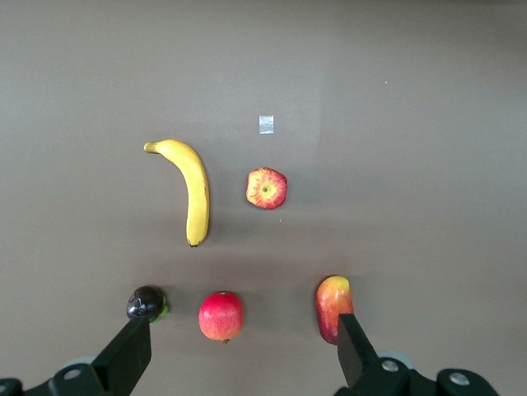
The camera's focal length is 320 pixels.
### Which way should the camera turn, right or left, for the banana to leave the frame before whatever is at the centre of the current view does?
right

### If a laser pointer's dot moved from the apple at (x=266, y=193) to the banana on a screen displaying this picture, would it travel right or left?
left

